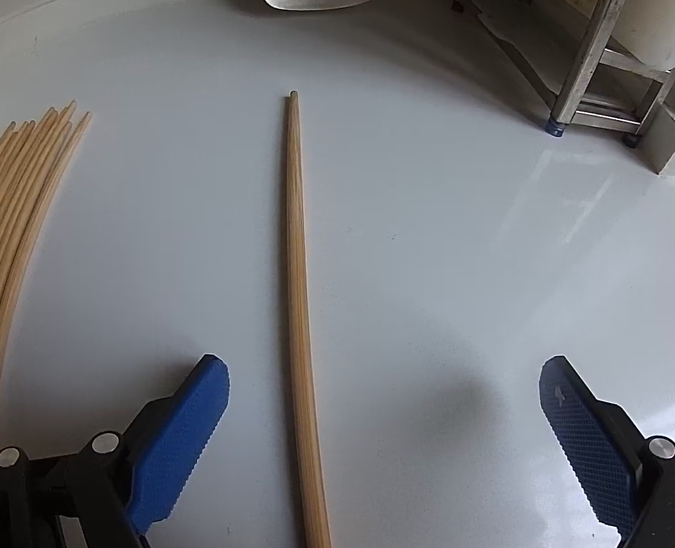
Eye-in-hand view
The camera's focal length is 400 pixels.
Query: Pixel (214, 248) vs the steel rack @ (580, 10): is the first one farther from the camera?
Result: No
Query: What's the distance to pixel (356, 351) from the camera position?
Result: 128 millimeters
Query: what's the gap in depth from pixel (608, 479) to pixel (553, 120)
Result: 133 millimeters
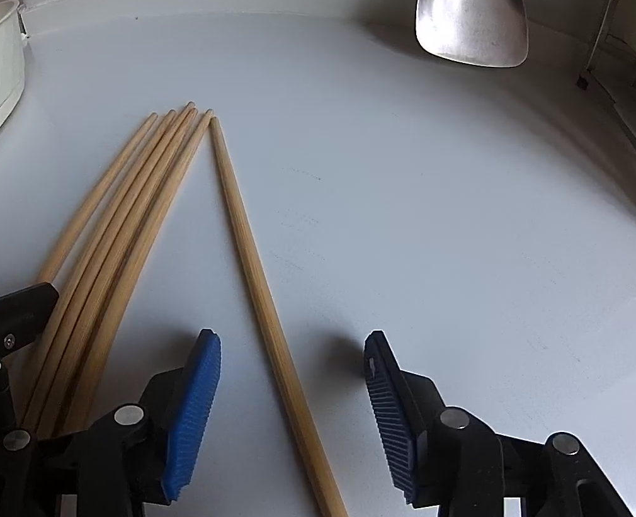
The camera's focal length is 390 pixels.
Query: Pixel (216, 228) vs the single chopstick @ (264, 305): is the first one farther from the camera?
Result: Yes
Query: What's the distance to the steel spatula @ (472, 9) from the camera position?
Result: 226 millimeters
